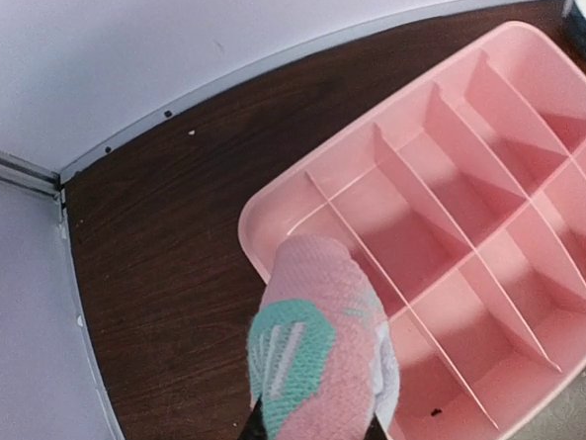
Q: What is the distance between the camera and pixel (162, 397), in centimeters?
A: 29.5 cm
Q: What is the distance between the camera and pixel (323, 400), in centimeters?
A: 6.7 cm
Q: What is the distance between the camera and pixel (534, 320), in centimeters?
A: 23.5 cm
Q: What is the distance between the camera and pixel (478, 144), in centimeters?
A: 22.1 cm
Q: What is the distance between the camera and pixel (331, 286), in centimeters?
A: 10.3 cm
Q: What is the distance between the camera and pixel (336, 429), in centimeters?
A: 6.2 cm
